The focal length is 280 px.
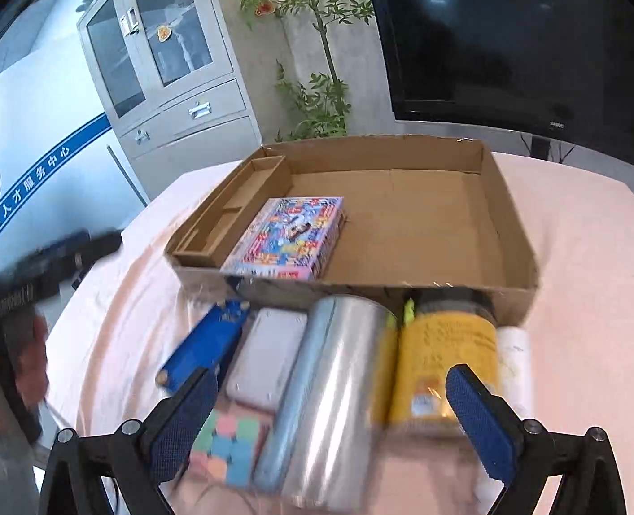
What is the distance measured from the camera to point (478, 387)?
7.7 cm

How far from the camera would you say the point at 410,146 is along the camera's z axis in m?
0.45

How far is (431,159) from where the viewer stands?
1.490 feet

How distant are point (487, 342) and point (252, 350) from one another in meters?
0.22

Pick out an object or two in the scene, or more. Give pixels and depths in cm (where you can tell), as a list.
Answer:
- pastel cube (226, 447)
- open cardboard box (509, 226): 27.8 cm
- silver cylinder (330, 405): 17.9 cm
- colourful flat box (291, 235): 36.8 cm
- white roll (516, 370)
- blue flat case (209, 347): 27.0 cm

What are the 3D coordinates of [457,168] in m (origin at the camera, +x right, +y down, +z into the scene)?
(0.253, -0.170, 0.442)

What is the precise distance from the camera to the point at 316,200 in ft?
1.35

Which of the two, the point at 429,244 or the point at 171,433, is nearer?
the point at 171,433

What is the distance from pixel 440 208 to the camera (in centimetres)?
39.3

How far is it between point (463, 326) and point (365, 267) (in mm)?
175

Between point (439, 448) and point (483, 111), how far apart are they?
87.6 cm

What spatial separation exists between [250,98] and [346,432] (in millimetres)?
938

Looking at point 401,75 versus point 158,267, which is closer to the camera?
point 158,267

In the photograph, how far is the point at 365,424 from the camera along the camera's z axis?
0.17 meters

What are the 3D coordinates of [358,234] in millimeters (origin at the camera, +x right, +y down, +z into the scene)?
(59, -33, 393)

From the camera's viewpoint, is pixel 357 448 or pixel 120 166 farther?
pixel 120 166

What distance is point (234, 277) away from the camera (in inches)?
11.35

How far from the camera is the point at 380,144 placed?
472mm
